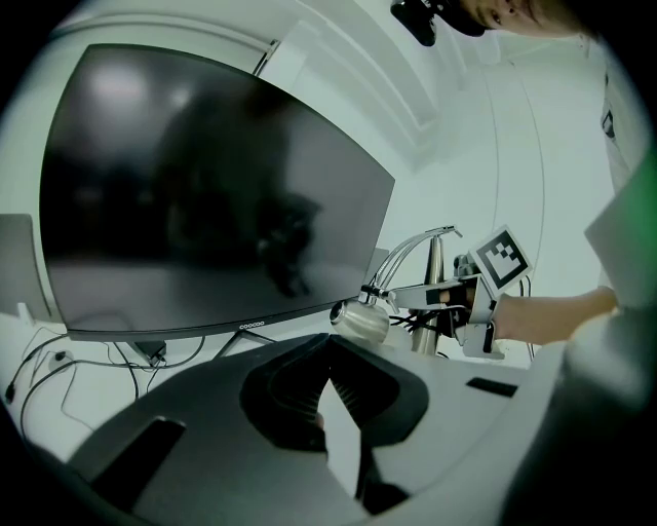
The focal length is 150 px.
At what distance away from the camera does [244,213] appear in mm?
173

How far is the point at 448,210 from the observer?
0.789 m

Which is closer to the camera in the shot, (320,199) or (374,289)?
(374,289)

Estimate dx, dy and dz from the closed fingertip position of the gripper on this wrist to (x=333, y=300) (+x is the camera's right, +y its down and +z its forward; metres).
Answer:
(0.002, 0.042, 0.260)

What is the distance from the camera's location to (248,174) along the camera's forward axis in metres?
0.158

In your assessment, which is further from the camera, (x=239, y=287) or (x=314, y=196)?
(x=314, y=196)

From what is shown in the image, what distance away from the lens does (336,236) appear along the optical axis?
0.296 meters

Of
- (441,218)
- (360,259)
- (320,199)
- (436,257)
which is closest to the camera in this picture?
(436,257)

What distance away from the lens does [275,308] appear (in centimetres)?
26.1

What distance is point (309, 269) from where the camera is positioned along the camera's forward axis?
281 millimetres

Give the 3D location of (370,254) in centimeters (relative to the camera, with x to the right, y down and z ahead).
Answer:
(11.0, -1.9, 40.6)

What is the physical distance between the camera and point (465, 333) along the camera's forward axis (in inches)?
5.88

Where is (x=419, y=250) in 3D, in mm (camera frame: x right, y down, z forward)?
(583, -73, 918)

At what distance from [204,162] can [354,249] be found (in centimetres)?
30.9

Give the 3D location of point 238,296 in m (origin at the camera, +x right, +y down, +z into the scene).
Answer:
(-0.133, 0.051, 0.206)

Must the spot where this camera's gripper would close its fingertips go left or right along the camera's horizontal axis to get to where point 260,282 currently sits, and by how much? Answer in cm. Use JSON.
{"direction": "left", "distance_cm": 11.2}

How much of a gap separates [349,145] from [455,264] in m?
0.264

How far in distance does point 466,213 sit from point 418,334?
0.943 meters

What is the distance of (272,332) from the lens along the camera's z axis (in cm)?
36.1

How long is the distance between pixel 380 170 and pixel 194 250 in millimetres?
371

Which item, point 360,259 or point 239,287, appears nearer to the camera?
point 239,287

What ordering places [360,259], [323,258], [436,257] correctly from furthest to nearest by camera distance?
[360,259] → [323,258] → [436,257]

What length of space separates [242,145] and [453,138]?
49.79 inches

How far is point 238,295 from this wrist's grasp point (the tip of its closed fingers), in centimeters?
16.9

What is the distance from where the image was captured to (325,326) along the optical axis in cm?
44.8

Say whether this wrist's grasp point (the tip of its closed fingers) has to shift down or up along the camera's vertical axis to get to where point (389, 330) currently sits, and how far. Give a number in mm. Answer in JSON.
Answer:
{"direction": "down", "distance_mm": 24}

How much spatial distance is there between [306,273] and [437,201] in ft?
3.250
